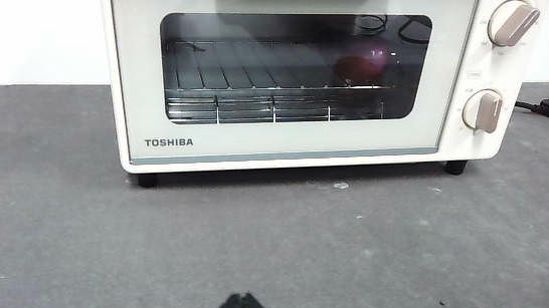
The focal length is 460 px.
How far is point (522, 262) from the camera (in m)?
0.36
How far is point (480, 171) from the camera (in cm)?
49.2
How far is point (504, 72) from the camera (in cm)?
40.1
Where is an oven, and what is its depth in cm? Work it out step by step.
Location: (303, 141)
Opposite edges: (111, 81), (522, 81)
Size in pixels = 522 - 111 = 411 px
Physical size ~ 35.5 cm
Depth = focal length * physical size / size in pixels = 460 * 35.5 / 411 = 39.7 cm
